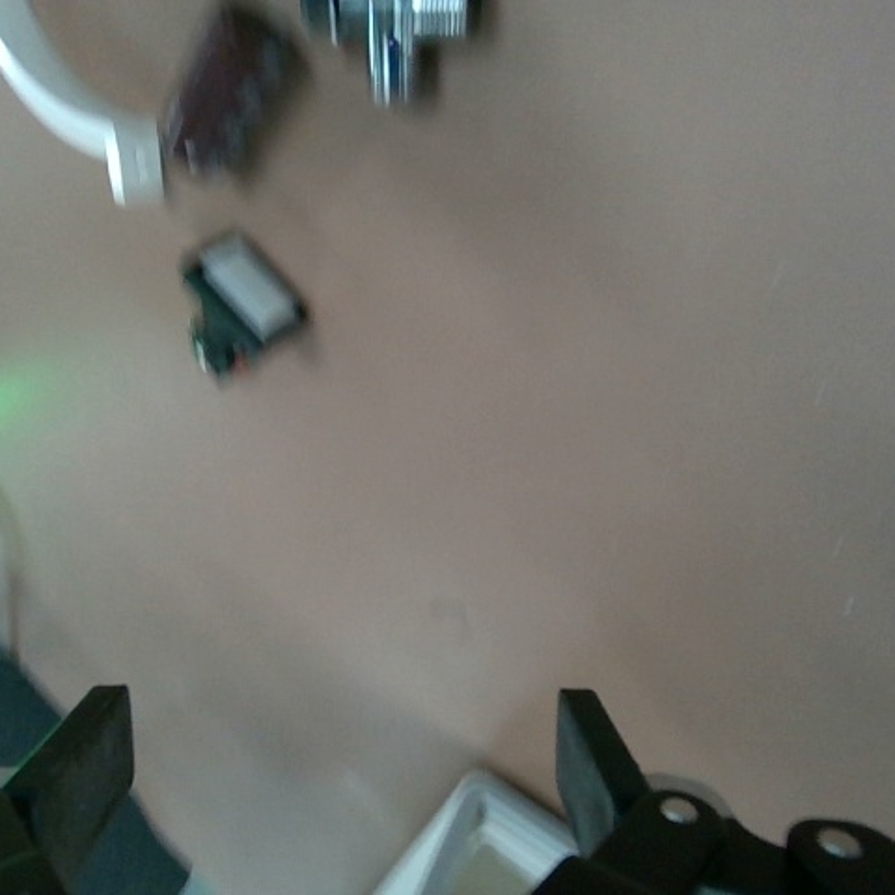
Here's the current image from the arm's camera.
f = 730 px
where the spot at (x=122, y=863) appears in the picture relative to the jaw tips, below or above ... below
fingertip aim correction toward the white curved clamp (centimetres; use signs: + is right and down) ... -10.6, -18.4
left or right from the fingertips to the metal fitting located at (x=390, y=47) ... right
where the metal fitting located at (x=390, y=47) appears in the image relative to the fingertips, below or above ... above
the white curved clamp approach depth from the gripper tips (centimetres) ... 15.4
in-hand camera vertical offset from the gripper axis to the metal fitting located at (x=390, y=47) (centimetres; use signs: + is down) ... -18.6
